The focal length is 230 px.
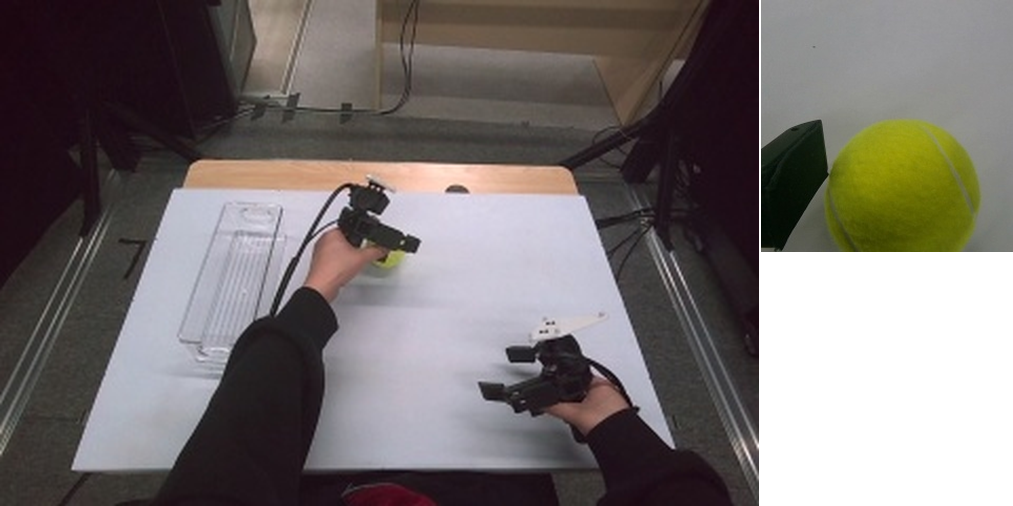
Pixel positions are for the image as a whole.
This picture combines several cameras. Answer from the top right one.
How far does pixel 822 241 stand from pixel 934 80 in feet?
0.413

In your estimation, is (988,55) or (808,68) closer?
(808,68)

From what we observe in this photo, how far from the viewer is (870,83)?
15.8 centimetres

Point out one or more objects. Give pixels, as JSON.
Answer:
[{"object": "ball", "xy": [902, 185]}]

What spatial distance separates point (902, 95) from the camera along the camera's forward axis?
159 millimetres

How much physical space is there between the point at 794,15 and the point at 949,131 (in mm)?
136

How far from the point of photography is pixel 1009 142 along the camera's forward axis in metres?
0.161

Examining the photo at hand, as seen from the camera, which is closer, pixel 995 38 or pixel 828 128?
pixel 828 128

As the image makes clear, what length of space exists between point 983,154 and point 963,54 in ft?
0.271

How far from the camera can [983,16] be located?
198 mm

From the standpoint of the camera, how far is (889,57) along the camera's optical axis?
0.550 ft

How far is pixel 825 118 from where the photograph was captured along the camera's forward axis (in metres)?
0.145

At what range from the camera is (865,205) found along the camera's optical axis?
85mm

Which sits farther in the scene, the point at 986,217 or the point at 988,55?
the point at 988,55

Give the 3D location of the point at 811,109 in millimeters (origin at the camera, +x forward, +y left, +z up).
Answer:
(146, 46, 10)

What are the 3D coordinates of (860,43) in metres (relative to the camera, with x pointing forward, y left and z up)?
(0.167, 0.019, 0.060)

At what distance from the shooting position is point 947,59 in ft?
0.576

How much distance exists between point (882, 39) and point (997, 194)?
0.453ft
